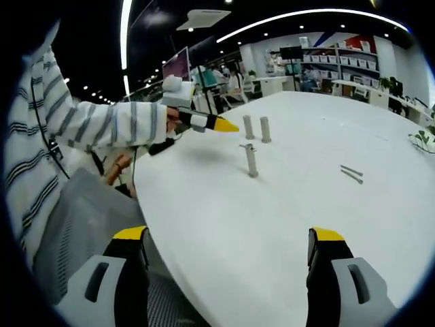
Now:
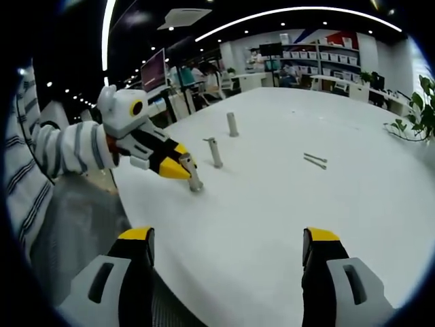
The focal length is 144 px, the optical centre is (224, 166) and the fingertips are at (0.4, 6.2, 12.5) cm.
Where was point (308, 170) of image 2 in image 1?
[346, 185]
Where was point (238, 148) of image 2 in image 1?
[272, 155]
